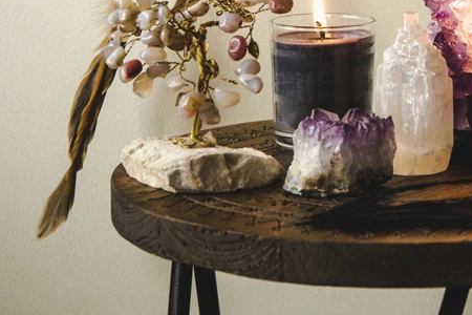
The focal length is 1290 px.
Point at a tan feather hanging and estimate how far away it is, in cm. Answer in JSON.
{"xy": [86, 113], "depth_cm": 104.1}
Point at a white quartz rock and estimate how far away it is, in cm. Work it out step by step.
Position in the image: (197, 166)
Endpoints: (122, 160), (283, 172)
Apparent span = √((283 − 122)² + (172 − 160)²) = 161 px
Actual span ≈ 10.7 cm
Distance from the camera = focal length × actual span ÷ apparent span = 1290 × 10.7 ÷ 161 = 85.7 cm
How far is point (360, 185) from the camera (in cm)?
84.9
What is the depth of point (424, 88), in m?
0.89
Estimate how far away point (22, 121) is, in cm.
112.8
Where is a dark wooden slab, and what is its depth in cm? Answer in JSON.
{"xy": [413, 222], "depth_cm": 78.8}
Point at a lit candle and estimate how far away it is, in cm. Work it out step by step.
Position in the image: (320, 64)
Endpoints: (280, 144), (345, 14)
Apparent span = √((345 − 280)² + (144 − 14)²) = 145 px
Actual span ≈ 10.4 cm
Distance from the camera = focal length × actual span ÷ apparent span = 1290 × 10.4 ÷ 145 = 92.5 cm
